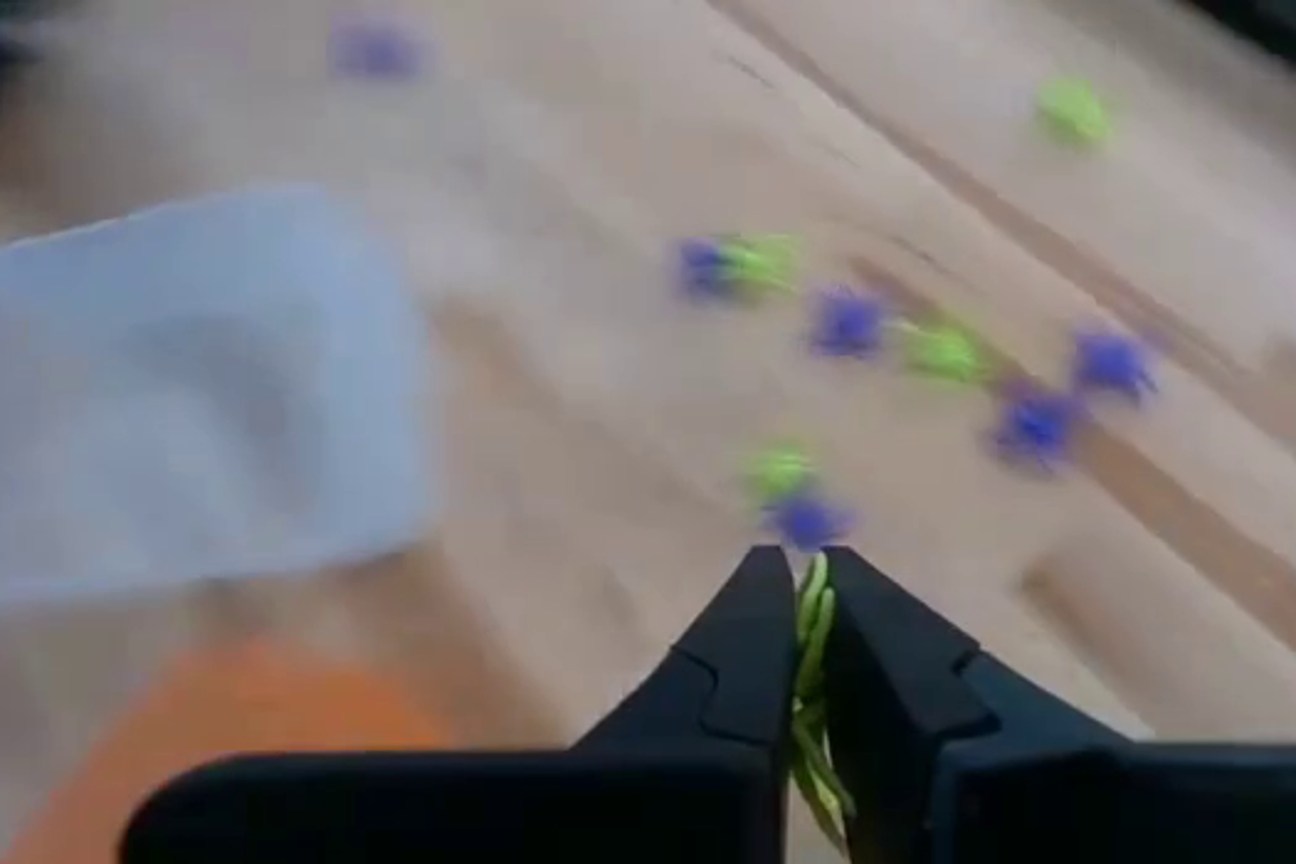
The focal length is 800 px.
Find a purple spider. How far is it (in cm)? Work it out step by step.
Pixel: (1112, 356)
Opposite edges: (1074, 361), (1145, 369)
Apparent size = √((1145 − 1074)² + (369 − 361)²) = 71 px
Actual size ≈ 2.1 cm
Depth = focal length × actual size ÷ apparent size = 800 × 2.1 ÷ 71 = 23.7 cm
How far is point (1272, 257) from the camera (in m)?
0.247
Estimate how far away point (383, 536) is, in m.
0.298
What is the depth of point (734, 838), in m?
0.035
